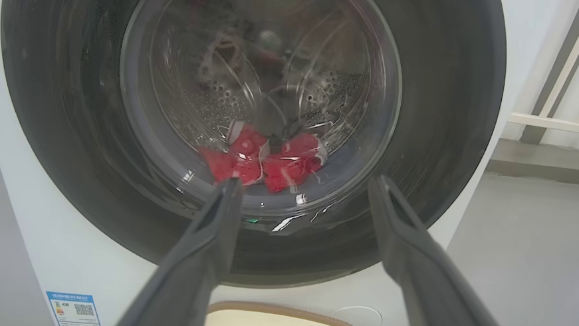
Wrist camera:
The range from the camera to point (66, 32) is 0.287 m.
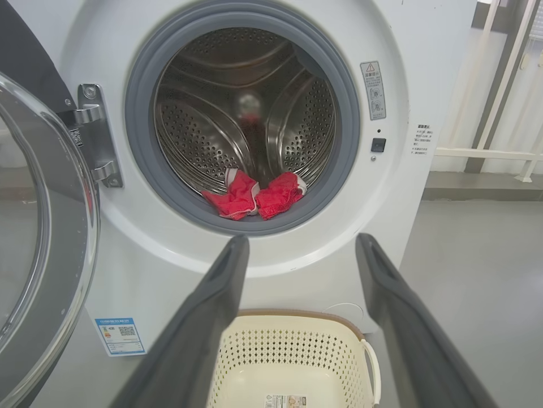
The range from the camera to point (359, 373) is 0.464 m.
